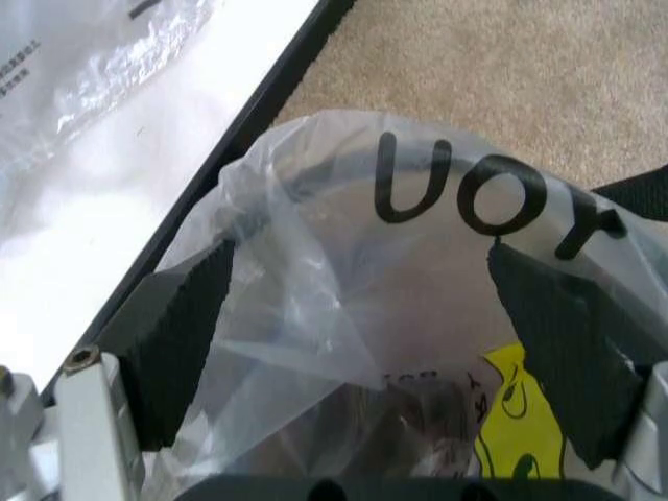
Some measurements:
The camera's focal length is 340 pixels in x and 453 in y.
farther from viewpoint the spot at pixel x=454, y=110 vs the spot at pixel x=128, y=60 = the spot at pixel x=454, y=110
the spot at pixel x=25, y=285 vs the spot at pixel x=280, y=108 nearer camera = the spot at pixel x=25, y=285
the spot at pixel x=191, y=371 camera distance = 9.7 cm
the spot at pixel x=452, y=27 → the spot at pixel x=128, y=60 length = 42.0 cm
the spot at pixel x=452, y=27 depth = 47.9 cm
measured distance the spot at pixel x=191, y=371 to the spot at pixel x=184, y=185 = 32.6 cm
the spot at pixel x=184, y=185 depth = 38.5 cm
